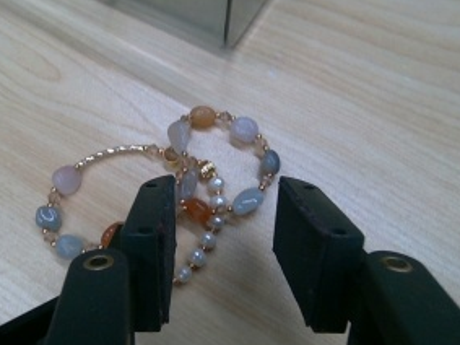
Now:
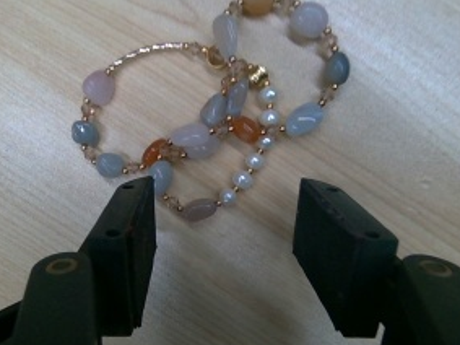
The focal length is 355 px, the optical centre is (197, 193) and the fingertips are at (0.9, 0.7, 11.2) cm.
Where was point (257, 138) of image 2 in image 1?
[208, 217]
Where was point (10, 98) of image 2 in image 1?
out of view
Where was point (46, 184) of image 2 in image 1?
out of view
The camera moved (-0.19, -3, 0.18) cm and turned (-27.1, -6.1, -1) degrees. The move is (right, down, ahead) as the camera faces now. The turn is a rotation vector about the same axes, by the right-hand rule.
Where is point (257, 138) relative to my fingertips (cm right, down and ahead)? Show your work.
Match in image 1: (208, 217)
Lens distortion: small
With the camera's turn undone = (208, 217) rotated by (27.1, 6.1, 1) degrees = (251, 40)
Disparity in y = 40 - 138 = -98 px
Pixels from centre = 40 - 193 = -153 px
Depth = (focal length * move down - pixels from centre * move ahead) / disparity = (355 * (-3) - (-153) * 0.18) / (-98) = (-1065 - (-27.54)) / (-98) = -1037.46 / (-98) = 10.6 cm
Right of the camera = (x - centre x) * depth / focal length = (257 - 197) * 10.6 / 355 = 1.8 cm
Down from the camera = (y - centre y) * depth / focal length = (138 - 193) * 10.6 / 355 = -1.6 cm
Offset = (right, down, depth) - fingertips = (1.8, -1.6, 10.6) - (0.9, 0.7, 11.2) = (0.9, -2.3, -0.6) cm
Between the fingers? no
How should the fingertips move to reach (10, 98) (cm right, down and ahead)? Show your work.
Match in image 1: out of view, so can't triangulate
Depth by eye ~ 11.9 cm
Right of the camera = (x - centre x) * depth / focal length = (10 - 197) * 11.9 / 355 = -6.3 cm
Down from the camera = (y - centre y) * depth / focal length = (98 - 193) * 11.9 / 355 = -3.2 cm
Offset = (right, down, depth) - fingertips = (-6.3, -3.2, 11.9) - (0.9, 0.7, 11.2) = (-7.2, -3.9, 0.7) cm
Between the fingers? no
